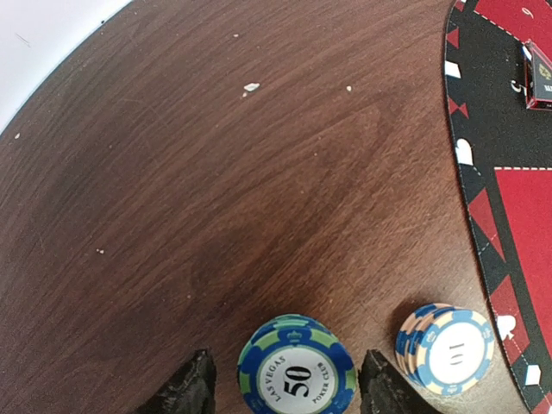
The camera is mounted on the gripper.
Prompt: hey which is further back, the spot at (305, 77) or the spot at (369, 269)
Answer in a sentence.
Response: Ranking the spot at (305, 77) and the spot at (369, 269) by depth, the farther comes out as the spot at (305, 77).

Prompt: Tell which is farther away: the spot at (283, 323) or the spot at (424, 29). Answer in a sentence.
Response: Of the spot at (283, 323) and the spot at (424, 29), the one sitting further away is the spot at (424, 29).

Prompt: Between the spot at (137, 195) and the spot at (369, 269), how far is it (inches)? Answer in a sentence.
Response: The distance of the spot at (369, 269) from the spot at (137, 195) is about 5.0 inches.

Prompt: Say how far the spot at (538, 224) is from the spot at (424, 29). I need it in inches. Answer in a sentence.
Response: The spot at (538, 224) and the spot at (424, 29) sit about 5.7 inches from each other.

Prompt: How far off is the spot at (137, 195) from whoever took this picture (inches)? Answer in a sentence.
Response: The spot at (137, 195) appears at a camera distance of 5.8 inches.

